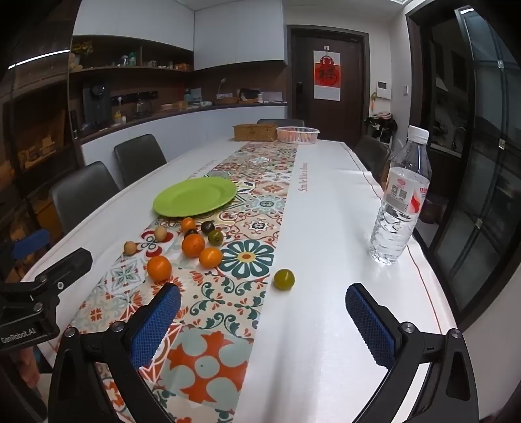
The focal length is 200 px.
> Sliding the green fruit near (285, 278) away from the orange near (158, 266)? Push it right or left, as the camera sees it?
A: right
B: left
A
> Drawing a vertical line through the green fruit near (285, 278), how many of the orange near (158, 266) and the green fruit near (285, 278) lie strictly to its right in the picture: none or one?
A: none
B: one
A
